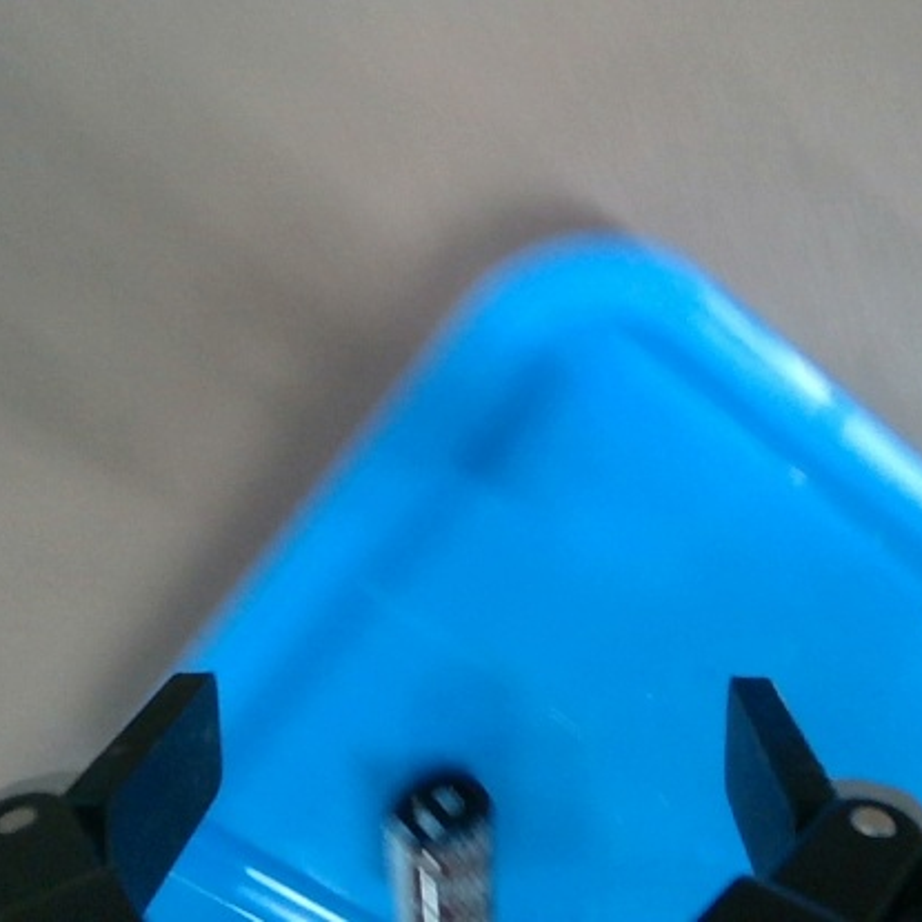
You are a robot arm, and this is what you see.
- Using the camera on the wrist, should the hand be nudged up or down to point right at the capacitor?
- Camera frame says down.
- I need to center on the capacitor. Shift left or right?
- That's left.
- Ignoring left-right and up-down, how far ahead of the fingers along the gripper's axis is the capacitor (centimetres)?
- Estimated 6.5 cm.
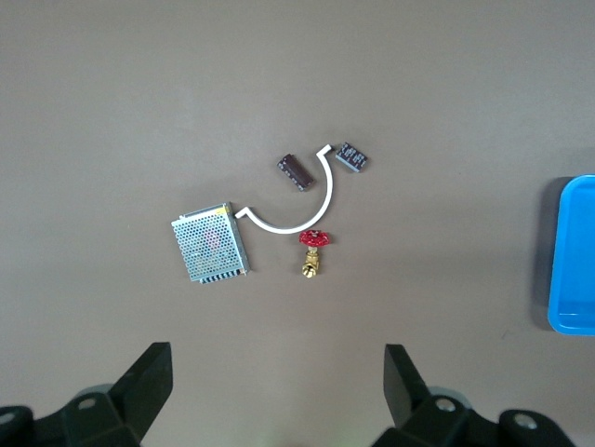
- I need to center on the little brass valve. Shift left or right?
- That's right.
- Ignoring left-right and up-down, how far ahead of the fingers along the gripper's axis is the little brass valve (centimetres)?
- Estimated 43.7 cm.
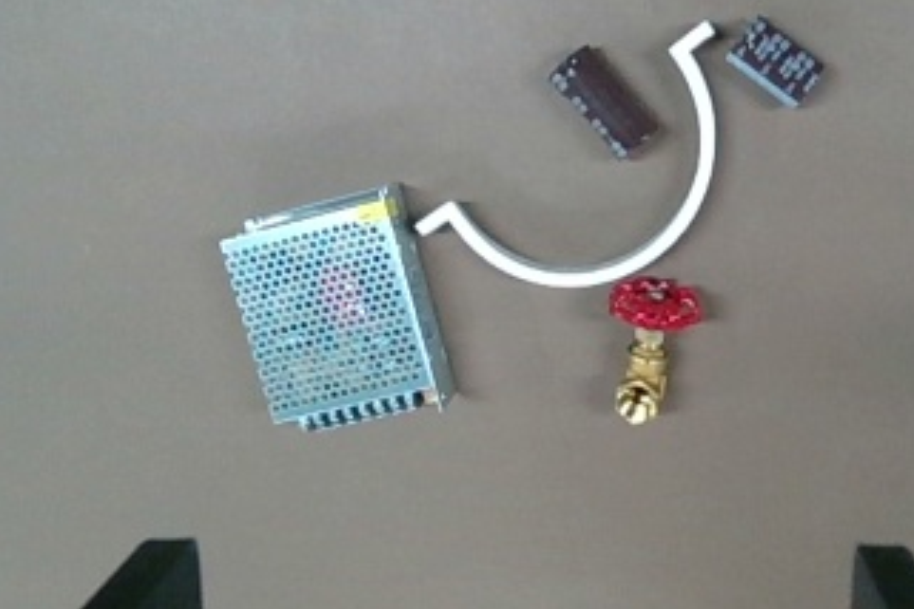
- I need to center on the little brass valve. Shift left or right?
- That's right.
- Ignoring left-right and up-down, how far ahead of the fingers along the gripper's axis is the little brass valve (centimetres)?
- Estimated 43.2 cm.
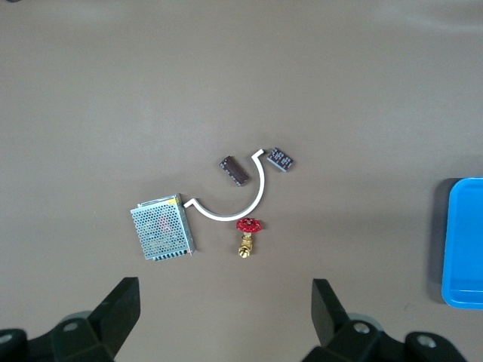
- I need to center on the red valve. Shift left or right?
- That's right.
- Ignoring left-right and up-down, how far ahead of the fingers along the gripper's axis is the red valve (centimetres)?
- Estimated 41.9 cm.
